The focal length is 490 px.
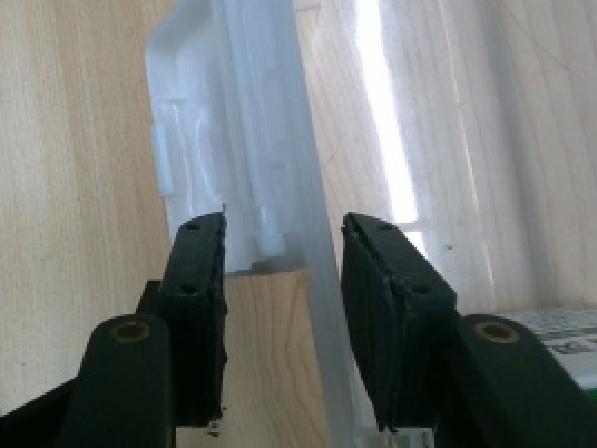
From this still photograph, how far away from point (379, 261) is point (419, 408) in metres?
0.024

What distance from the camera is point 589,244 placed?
181 mm

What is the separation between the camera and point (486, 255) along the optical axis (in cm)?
18.1

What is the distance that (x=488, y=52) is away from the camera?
18.5cm

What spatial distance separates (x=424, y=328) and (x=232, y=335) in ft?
0.381

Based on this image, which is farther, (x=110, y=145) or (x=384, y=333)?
(x=110, y=145)

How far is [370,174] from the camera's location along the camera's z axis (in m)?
0.182

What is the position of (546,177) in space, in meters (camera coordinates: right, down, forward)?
(0.087, -0.017, 0.182)

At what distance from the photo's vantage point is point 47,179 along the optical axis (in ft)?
0.594

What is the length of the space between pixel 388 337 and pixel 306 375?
0.106 metres

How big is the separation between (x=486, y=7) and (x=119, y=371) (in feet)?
0.605

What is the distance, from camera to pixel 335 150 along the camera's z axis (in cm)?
18.2

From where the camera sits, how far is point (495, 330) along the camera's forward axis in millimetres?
74

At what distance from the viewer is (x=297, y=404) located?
0.583 ft

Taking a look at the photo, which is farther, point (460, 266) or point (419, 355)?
point (460, 266)

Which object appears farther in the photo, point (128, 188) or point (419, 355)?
point (128, 188)

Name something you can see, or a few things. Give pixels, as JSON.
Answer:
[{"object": "latch", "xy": [219, 123]}]

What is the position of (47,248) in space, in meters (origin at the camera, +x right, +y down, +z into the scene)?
(-0.098, 0.010, 0.179)
